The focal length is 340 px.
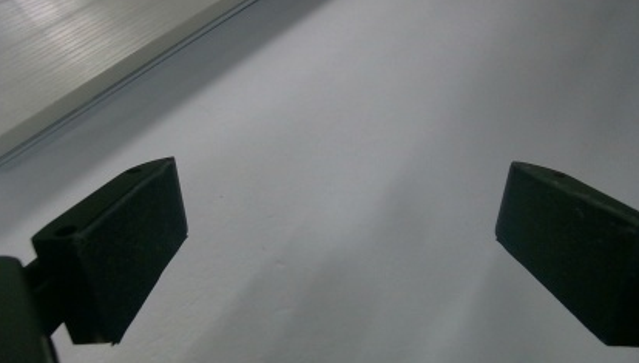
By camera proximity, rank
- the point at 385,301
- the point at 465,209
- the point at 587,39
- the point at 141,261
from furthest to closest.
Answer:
the point at 587,39
the point at 465,209
the point at 385,301
the point at 141,261

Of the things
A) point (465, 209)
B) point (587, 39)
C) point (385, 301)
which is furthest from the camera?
point (587, 39)

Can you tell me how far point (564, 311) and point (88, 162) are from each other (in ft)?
0.729

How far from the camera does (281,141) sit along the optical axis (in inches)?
6.78

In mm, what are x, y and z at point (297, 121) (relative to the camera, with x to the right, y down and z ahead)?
(-12, -32, 179)

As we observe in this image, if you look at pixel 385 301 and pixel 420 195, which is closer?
pixel 385 301

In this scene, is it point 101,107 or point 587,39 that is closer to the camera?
point 101,107

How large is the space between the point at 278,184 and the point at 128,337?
0.085 meters

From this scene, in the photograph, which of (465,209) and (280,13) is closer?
(465,209)

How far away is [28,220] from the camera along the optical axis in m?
0.153

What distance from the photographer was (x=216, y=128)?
0.178 m

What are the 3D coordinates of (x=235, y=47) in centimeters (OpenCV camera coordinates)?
(-5.4, -8.5, 21.2)

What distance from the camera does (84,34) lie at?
20.0 centimetres

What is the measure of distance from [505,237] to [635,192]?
0.380ft

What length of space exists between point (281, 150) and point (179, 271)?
0.237ft

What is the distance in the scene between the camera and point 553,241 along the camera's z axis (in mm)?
73

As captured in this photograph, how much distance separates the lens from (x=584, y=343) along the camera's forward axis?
12.1cm

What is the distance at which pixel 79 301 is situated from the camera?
0.205 ft

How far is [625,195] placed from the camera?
15.2 cm

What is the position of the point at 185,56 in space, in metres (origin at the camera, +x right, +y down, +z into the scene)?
(-0.084, -0.078, 0.208)

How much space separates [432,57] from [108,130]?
19.0cm

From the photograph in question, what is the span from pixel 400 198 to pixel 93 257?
4.78 inches

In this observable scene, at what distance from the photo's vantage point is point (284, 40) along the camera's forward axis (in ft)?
0.703
